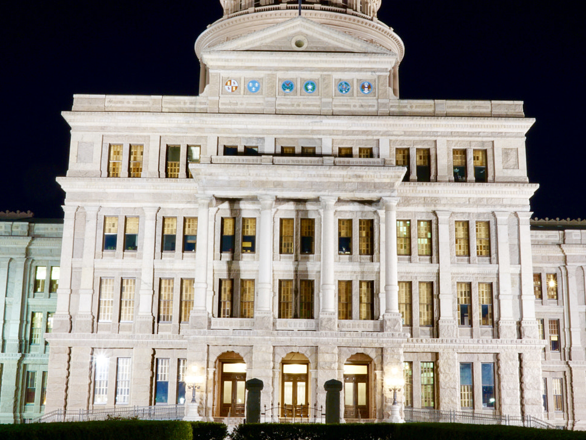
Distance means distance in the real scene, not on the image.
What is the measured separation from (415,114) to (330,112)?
5.73 m

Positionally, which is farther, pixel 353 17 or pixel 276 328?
pixel 353 17

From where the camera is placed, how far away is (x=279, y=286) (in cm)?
5595

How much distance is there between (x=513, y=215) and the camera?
2308 inches

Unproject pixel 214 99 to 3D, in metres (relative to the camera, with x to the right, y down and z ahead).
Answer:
(-5.22, -7.97, 59.86)

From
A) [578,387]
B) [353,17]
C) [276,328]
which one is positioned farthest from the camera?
[353,17]

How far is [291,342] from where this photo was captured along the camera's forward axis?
2075 inches

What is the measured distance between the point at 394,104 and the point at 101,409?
26.8 meters

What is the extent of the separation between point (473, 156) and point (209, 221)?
18.3 meters

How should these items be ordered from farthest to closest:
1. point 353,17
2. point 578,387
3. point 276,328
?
point 353,17, point 578,387, point 276,328

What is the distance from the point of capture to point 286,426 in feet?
132

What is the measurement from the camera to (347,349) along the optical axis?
53.0m

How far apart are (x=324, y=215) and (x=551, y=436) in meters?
38.1

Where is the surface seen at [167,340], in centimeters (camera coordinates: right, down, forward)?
(-763, 731, 5587)

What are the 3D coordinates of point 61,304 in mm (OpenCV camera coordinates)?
(-14405, 5197, 56968)

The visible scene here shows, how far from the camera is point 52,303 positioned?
68.4 meters

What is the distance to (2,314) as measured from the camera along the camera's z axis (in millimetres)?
68316

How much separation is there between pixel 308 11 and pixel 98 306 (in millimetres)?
34622

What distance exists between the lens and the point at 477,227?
193 feet

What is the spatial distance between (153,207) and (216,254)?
538 cm

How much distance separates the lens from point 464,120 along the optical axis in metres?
59.4

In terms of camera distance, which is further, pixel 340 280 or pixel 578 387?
pixel 578 387

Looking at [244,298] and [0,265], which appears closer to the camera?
[244,298]
